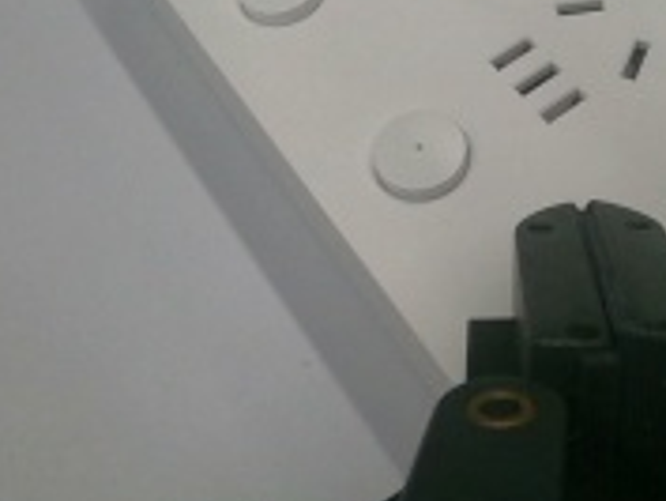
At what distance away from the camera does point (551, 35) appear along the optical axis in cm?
12.6

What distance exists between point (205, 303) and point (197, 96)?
0.05 metres

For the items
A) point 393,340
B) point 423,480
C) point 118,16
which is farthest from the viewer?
point 118,16

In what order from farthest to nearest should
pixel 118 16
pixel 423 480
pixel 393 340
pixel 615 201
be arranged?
pixel 118 16, pixel 393 340, pixel 615 201, pixel 423 480

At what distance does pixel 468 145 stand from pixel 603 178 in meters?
0.02

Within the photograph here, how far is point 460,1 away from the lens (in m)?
0.13

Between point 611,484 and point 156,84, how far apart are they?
0.14 meters

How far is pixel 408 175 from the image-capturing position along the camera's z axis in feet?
0.39

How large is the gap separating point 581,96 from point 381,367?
0.06m

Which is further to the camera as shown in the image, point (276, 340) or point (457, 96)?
point (276, 340)

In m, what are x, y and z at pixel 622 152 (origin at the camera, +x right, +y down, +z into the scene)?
(0.043, -0.014, 0.115)

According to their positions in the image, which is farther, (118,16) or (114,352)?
(118,16)

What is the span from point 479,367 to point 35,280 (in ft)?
0.36

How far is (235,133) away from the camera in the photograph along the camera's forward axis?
17.1 cm

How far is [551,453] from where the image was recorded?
62mm

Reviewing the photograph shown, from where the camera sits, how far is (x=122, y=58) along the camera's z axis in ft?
0.61

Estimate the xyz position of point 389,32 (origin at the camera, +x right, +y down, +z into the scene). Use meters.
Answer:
(0.010, -0.036, 0.134)

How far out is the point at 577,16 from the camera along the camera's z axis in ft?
0.41

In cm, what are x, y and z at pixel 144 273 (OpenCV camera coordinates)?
(-3.4, 0.4, 16.2)

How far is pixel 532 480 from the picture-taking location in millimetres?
60

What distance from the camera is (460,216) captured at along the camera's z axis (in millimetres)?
117

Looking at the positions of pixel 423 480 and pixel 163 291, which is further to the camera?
pixel 163 291

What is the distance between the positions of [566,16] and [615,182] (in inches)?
1.24
